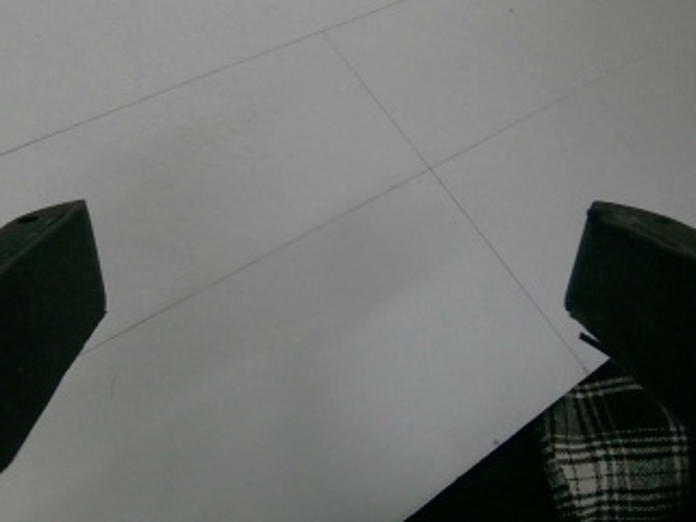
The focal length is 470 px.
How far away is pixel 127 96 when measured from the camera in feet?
0.667

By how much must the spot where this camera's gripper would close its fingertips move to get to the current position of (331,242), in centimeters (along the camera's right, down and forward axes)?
(-0.2, -0.3, 9.0)

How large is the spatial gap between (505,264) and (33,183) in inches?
7.86

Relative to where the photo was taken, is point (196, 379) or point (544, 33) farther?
point (544, 33)

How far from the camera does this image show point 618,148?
0.809ft

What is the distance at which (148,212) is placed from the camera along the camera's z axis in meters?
0.186

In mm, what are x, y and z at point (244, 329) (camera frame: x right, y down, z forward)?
(-39, 26, 176)

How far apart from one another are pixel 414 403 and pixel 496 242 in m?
0.081

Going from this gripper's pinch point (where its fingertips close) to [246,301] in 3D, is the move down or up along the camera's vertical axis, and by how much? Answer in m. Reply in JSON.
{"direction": "down", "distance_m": 0.020}

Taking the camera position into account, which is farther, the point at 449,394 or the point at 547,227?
the point at 547,227

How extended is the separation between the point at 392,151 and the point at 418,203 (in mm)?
28

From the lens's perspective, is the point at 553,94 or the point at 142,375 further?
the point at 553,94

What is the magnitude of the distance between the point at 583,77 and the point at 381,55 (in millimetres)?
110

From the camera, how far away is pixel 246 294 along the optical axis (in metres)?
0.181

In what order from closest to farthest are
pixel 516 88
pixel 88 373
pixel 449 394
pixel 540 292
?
pixel 88 373 < pixel 449 394 < pixel 540 292 < pixel 516 88

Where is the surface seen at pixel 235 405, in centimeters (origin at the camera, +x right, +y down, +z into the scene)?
(-4.0, 5.2, 16.6)

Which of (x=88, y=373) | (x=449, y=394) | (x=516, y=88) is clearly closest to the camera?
(x=88, y=373)

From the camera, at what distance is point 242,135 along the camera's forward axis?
20.8 cm

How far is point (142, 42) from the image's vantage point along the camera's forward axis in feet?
0.708

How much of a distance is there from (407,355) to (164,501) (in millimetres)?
100

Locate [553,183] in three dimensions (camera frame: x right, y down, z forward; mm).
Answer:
(96, -36, 231)

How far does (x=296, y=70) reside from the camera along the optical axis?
0.745 feet

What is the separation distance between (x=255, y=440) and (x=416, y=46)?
20.5 cm

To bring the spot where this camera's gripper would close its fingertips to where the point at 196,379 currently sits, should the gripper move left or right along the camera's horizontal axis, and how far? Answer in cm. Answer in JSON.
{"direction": "left", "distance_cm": 4.9}

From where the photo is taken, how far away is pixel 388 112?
8.98 inches

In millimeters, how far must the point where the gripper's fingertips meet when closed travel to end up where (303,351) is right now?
81

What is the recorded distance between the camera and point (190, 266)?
7.12 inches
